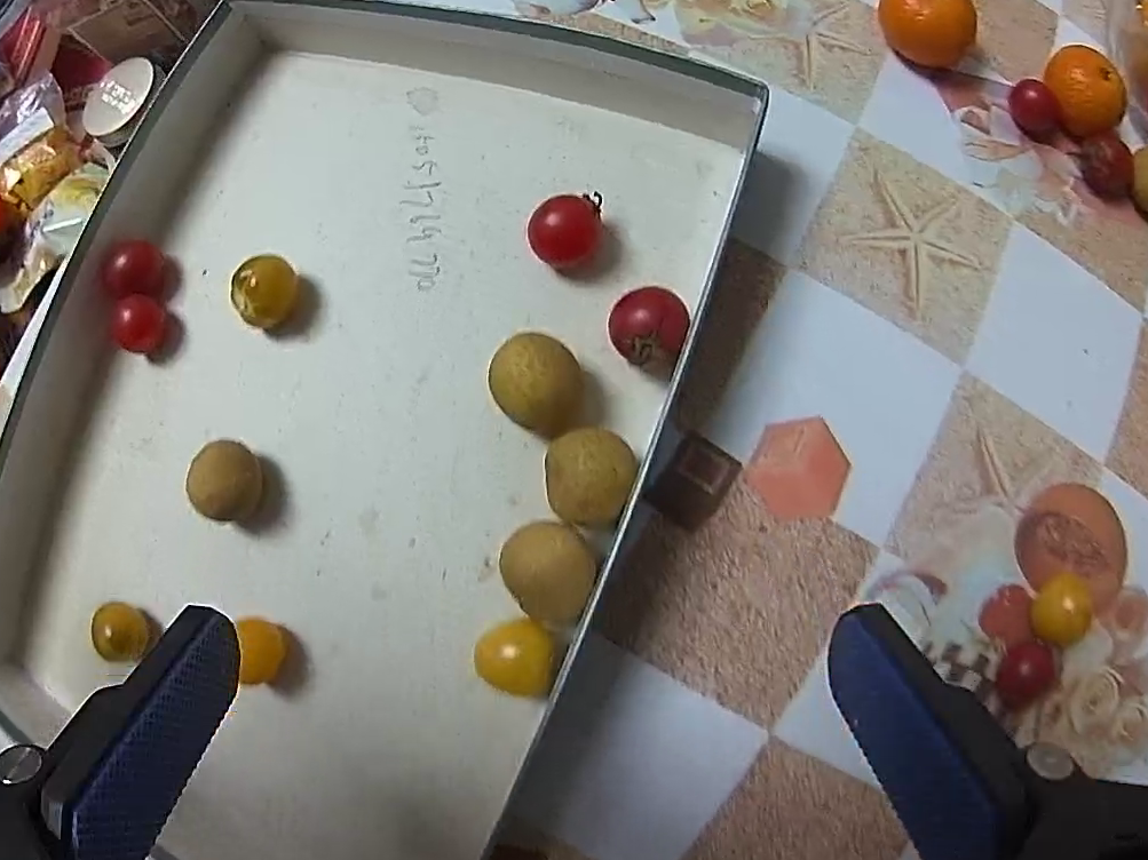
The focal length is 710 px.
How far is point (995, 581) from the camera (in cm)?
18.2
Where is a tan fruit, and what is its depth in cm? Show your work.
Location: (545, 563)
Edge pixels: (521, 528), (580, 614)
Apparent size = sqrt((580 - 521)^2 + (614 - 528)^2) = 104 px
Real size ≈ 2.8 cm
Depth = focal length * real size / apparent size = 710 * 2.8 / 104 = 19.1 cm
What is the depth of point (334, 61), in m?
0.248
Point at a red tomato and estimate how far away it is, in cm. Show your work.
Location: (563, 228)
Edge pixels: (564, 194), (564, 268)
Apparent size = 268 - 194 = 74 px
Real size ≈ 2.2 cm
Depth = focal length * real size / apparent size = 710 * 2.2 / 74 = 21.1 cm
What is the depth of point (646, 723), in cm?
19.3
